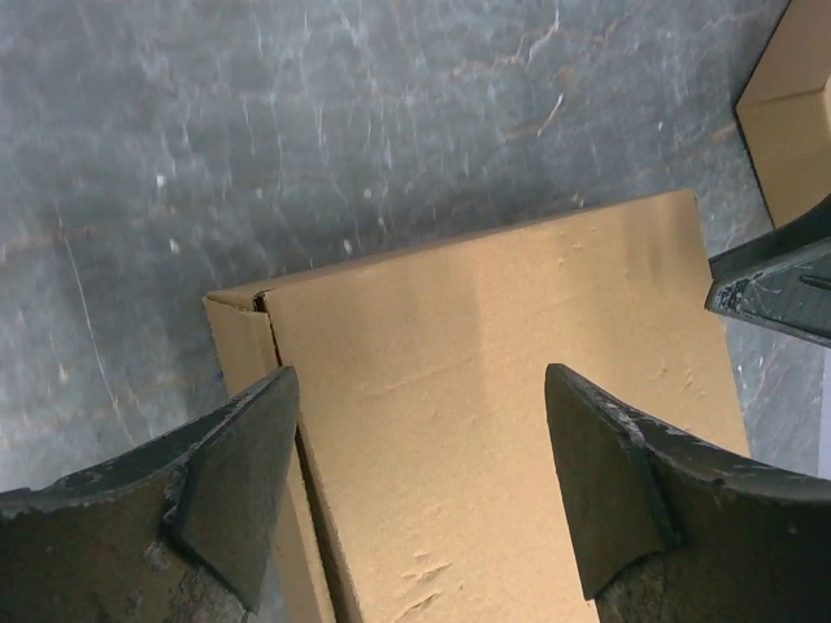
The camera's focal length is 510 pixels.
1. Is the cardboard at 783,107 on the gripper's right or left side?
Right
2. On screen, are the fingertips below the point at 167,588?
No
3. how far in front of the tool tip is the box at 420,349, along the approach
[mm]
Approx. 20 millimetres
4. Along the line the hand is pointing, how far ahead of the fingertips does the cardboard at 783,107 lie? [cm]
Approx. 30 centimetres
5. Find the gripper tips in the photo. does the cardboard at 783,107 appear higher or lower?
Higher
